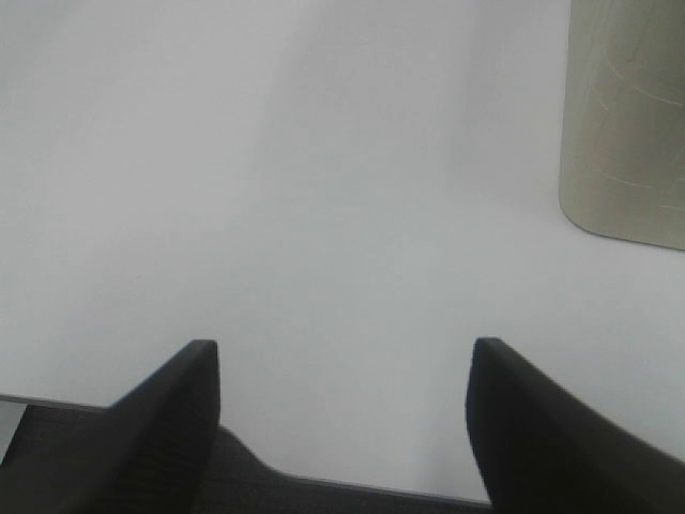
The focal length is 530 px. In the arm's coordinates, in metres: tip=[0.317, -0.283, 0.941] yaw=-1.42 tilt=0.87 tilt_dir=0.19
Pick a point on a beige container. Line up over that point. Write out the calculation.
Beige container: at (622, 186)
Where the gripper would land: (351, 473)
Error right in the picture ~ 0.173 m
Error up in the picture ~ 0.158 m
Picture right, in the arm's axes = (cos(yaw), sin(yaw)) = (cos(-1.42), sin(-1.42)) = (0.150, -0.989)
Picture up, in the arm's axes = (-sin(yaw), cos(yaw)) = (0.989, 0.150)
Move = error right * picture right + error up * picture up = 0.173 * (0.150, -0.989) + 0.158 * (0.989, 0.150) = (0.182, -0.147) m
Target = tip + move = (0.317, -0.283) + (0.182, -0.147) = (0.499, -0.430) m
Distance to move = sqrt(0.182**2 + (-0.147)**2) = 0.234 m
Lined up before moving (within 0.02 m)? 0.234 >= 0.02, so no
